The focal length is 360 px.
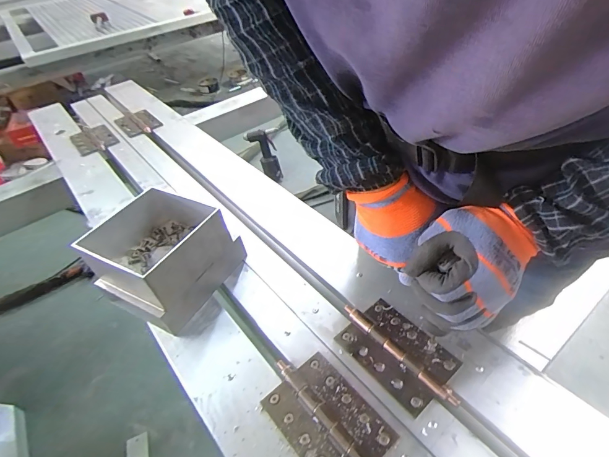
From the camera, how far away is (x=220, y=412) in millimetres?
471

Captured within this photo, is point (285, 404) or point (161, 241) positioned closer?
point (285, 404)

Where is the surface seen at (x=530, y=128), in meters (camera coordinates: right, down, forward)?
(0.133, -0.058, 0.200)

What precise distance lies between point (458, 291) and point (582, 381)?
99.8cm

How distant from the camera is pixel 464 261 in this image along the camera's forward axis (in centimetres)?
31.7

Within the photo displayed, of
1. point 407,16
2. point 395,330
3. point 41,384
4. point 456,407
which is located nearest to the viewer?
point 407,16

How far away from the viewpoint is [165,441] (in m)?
1.061

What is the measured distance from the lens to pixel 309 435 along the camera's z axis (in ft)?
1.407

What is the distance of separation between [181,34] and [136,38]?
10.95 inches

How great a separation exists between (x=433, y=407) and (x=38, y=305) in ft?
5.214

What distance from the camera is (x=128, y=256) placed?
2.046 ft

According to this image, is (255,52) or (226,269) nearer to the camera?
(255,52)

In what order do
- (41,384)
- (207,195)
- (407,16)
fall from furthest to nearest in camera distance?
(41,384)
(207,195)
(407,16)

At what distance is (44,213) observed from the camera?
125.7cm

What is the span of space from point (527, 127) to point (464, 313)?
0.615ft

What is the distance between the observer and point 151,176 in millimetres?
920

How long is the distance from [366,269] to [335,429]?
25.2cm

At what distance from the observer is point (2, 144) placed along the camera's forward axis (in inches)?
92.13

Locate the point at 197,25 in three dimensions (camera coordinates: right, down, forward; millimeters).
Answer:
(-702, -1354, 2510)

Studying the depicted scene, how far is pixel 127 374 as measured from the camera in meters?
1.249

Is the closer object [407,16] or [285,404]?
[407,16]

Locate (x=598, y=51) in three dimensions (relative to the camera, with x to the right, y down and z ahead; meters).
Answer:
(0.129, -0.078, 0.148)

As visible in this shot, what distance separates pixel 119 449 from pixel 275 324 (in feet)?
2.653
